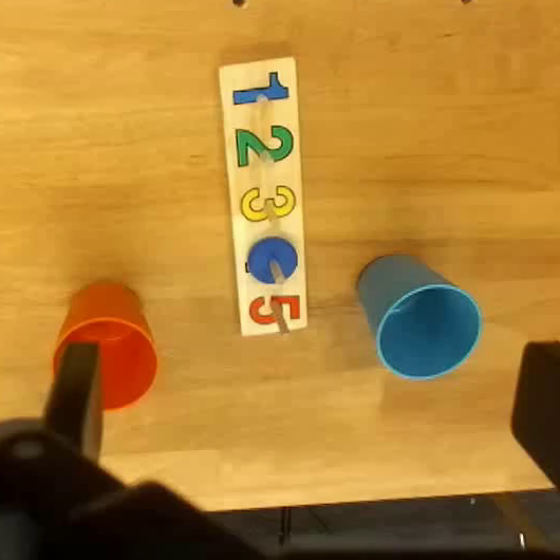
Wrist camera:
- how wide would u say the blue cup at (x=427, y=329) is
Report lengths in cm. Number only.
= 9.8
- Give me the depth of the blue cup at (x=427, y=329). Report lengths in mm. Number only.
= 609
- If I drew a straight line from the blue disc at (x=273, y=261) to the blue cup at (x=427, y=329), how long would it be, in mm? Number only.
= 133
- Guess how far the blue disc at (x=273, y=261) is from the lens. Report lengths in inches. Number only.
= 23.8
